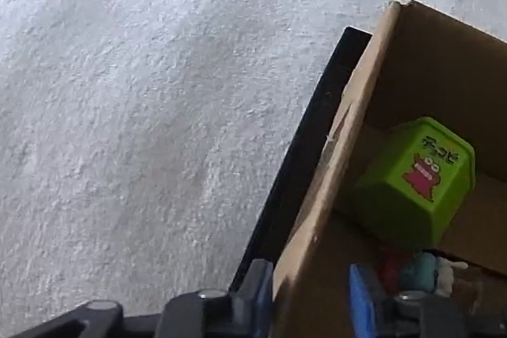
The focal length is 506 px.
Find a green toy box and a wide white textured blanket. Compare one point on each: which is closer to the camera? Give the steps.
Green toy box: pixel (415, 186), depth ≈ 23.4 cm
Wide white textured blanket: pixel (49, 39), depth ≈ 32.3 cm
Comparison: 23.4 < 32.3
Answer: green toy box
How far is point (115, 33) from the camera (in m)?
0.34
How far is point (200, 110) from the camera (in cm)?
30.8
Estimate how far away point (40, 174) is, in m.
0.26
